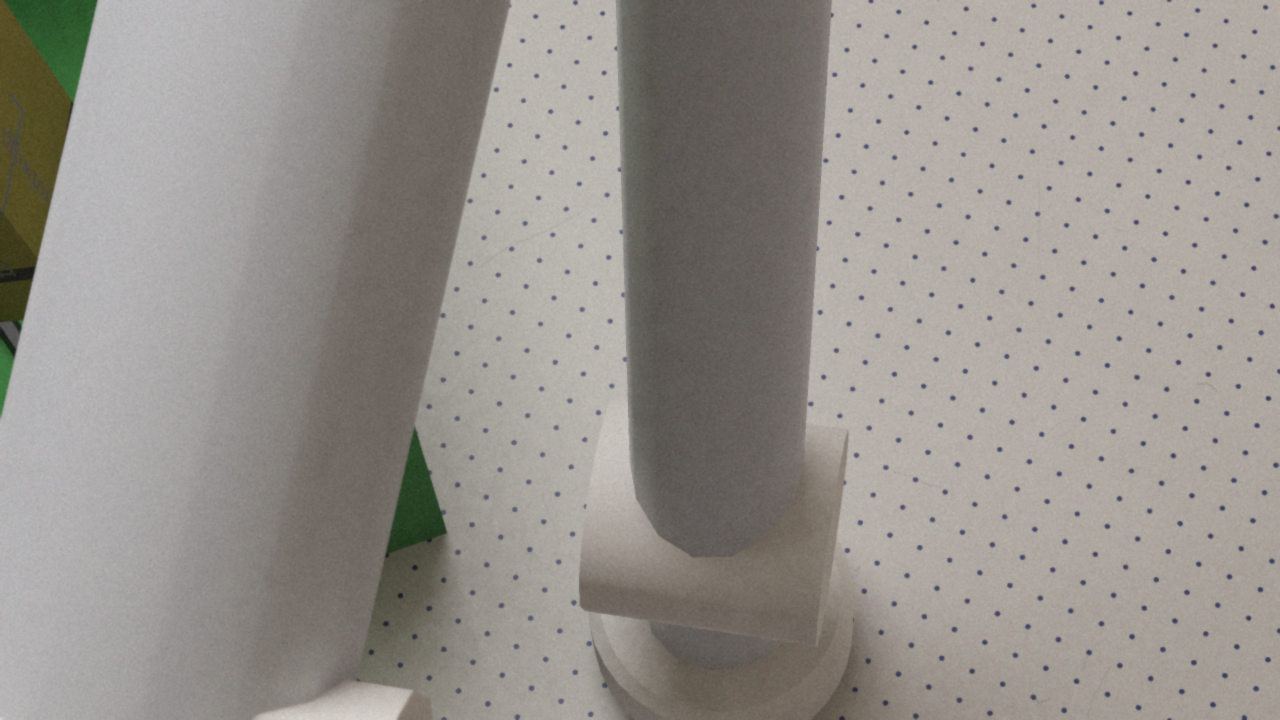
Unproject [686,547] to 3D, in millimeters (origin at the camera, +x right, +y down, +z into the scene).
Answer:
(13, 51, 849)

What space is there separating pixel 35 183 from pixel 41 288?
1.603 feet

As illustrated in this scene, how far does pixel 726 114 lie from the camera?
0.68 metres

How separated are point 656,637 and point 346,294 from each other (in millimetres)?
597

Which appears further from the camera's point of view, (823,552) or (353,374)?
(823,552)

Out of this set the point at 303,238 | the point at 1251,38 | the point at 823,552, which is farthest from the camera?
the point at 1251,38

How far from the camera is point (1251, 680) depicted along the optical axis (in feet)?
3.15

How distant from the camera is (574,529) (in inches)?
38.97

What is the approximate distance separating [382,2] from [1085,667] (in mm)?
653

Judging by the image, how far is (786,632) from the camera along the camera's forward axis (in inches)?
34.03

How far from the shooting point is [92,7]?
3.501ft

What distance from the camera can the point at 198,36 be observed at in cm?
34.6

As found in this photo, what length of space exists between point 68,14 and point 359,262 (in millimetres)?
743

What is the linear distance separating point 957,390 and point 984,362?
0.01 meters

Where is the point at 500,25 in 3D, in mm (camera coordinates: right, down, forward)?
(-16, -39, 365)

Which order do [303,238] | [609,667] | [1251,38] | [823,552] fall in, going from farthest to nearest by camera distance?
1. [1251,38]
2. [609,667]
3. [823,552]
4. [303,238]

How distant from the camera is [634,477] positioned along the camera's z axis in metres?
0.85

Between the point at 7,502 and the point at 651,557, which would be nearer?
the point at 7,502

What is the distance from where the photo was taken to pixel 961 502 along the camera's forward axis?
988 mm

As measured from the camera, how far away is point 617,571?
858 mm

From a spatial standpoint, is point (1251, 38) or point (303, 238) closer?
point (303, 238)

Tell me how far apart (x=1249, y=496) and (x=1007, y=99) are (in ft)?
0.52

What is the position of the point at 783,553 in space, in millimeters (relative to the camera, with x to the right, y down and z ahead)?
(39, 53, 849)
